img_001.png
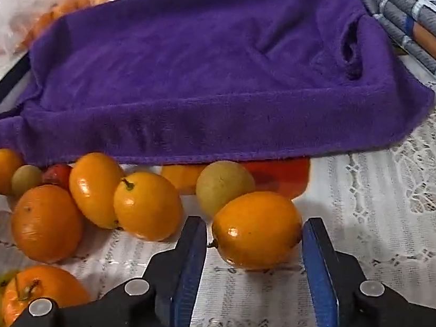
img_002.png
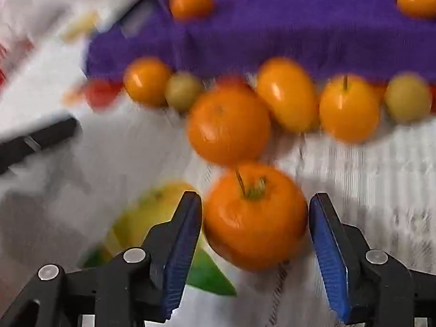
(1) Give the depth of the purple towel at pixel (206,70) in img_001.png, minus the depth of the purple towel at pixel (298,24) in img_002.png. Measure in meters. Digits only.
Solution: 0.073
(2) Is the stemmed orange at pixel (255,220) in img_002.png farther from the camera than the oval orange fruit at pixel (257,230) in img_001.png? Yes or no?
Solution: no
